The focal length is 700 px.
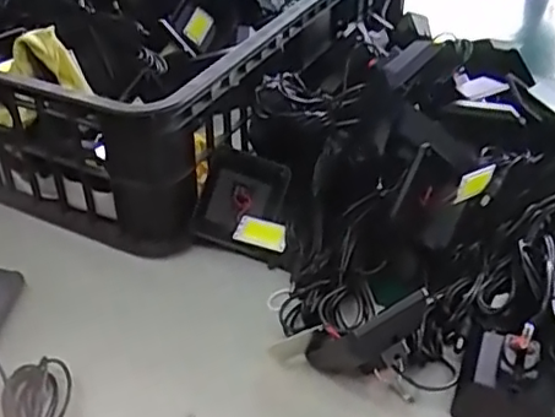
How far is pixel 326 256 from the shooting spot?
0.527 metres

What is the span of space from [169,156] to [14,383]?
0.197 meters

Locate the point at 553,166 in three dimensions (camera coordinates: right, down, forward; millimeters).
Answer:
(250, -38, 645)

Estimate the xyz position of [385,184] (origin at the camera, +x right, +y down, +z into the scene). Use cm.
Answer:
(8.6, -1.9, 56.5)

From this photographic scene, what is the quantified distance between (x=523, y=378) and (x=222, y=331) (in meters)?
0.200

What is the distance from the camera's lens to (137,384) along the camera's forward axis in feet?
1.543

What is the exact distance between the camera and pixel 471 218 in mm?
571

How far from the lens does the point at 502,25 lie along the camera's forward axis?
1.509 meters

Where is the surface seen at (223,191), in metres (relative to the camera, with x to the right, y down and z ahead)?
(-0.045, -0.014, 0.585)

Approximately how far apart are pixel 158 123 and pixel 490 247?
0.276 m

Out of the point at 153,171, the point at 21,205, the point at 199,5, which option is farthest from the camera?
the point at 199,5

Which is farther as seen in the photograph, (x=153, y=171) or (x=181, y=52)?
(x=181, y=52)

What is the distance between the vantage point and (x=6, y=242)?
0.585 metres

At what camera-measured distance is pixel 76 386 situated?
18.26 inches

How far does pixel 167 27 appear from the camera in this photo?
73.9 cm

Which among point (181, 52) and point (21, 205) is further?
point (181, 52)

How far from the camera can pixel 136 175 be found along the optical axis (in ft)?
1.787

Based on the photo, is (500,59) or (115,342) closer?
(115,342)

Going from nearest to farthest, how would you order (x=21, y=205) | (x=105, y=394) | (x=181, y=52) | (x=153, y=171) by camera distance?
(x=105, y=394) → (x=153, y=171) → (x=21, y=205) → (x=181, y=52)

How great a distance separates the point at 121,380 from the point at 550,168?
0.423 meters

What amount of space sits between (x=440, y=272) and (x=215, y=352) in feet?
0.584

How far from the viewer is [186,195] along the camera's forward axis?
544 millimetres

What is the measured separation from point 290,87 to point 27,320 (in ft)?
0.931
